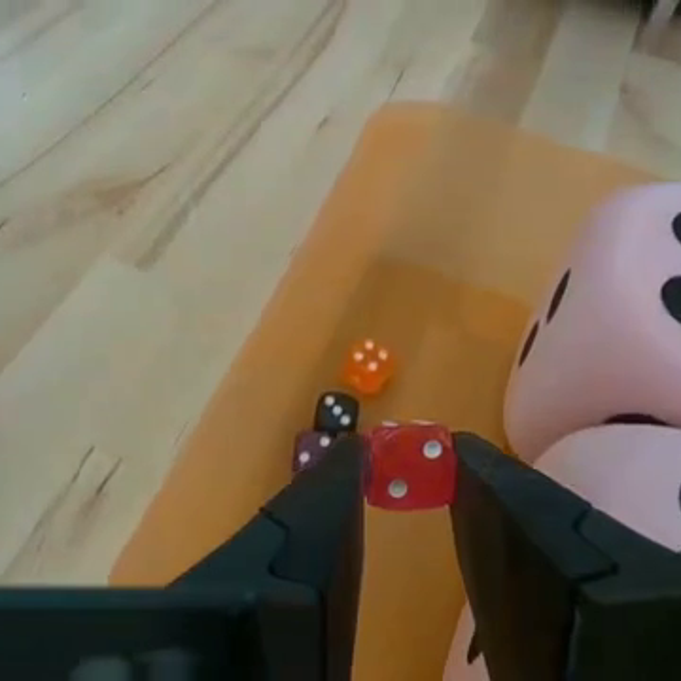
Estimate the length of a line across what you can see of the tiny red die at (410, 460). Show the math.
Physical size ~ 1.4 cm
Edges: (410, 424), (410, 509)
Size in pixels = 509 - 424 = 85 px
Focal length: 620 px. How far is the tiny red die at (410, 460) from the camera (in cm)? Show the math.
Depth = focal length * physical size / size in pixels = 620 * 1.4 / 85 = 10.2 cm
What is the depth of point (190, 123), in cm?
29.0
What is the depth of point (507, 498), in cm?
7.8
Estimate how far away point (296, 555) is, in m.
0.064
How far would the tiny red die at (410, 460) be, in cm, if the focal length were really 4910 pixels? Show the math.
Depth = focal length * physical size / size in pixels = 4910 * 1.4 / 85 = 80.9 cm
